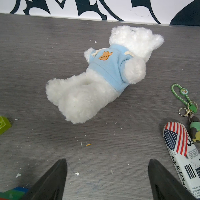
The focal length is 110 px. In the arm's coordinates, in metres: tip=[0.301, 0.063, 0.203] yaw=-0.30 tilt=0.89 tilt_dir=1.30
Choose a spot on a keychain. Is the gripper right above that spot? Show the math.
Keychain: at (184, 97)
Going straight down, the gripper lands at: (113, 158)
Offset right in the image: about 0.211 m
Offset up in the image: about 0.155 m
Image right, in the arm's axes = (cos(yaw), sin(yaw)) = (cos(-0.30), sin(-0.30)) = (0.955, -0.296)
Image up, in the arm's axes = (-sin(yaw), cos(yaw)) = (0.296, 0.955)
Move = offset right * image right + offset up * image up = 0.211 * (0.955, -0.296) + 0.155 * (0.296, 0.955) = (0.247, 0.086) m
New position = tip + move = (0.301, 0.063) + (0.247, 0.086) = (0.548, 0.149) m
Length of the move = sqrt(0.247^2 + 0.086^2) = 0.262 m
Lined up (within 0.02 m)? 0.262 >= 0.02, so no
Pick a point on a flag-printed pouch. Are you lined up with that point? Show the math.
Flag-printed pouch: at (187, 164)
Going straight down, the gripper lands at: (113, 158)
Offset right in the image: about 0.160 m
Offset up in the image: about -0.008 m
Image right, in the arm's axes = (cos(yaw), sin(yaw)) = (cos(-0.30), sin(-0.30)) = (0.955, -0.296)
Image up, in the arm's axes = (-sin(yaw), cos(yaw)) = (0.296, 0.955)
Move = offset right * image right + offset up * image up = 0.160 * (0.955, -0.296) + (-0.008) * (0.296, 0.955) = (0.150, -0.055) m
New position = tip + move = (0.301, 0.063) + (0.150, -0.055) = (0.451, 0.008) m
Length of the move = sqrt(0.150^2 + (-0.055)^2) = 0.160 m
Lined up (within 0.02 m)? 0.160 >= 0.02, so no
